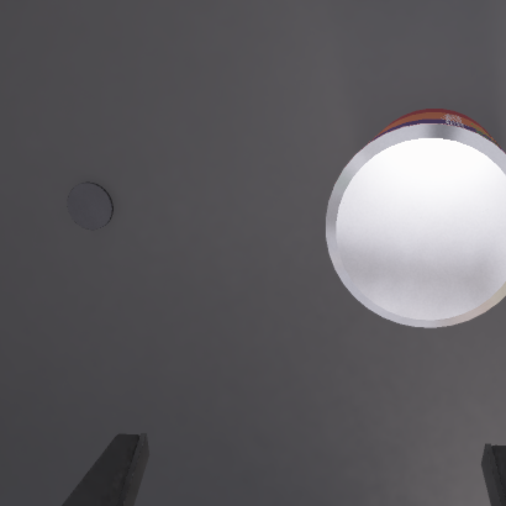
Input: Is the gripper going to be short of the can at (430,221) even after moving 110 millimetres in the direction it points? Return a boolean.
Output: False
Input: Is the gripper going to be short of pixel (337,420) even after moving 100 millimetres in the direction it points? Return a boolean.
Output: True
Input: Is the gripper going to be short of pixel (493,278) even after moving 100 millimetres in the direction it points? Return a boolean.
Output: False
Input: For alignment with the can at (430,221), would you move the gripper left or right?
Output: Right.
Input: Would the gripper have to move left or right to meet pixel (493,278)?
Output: Right.
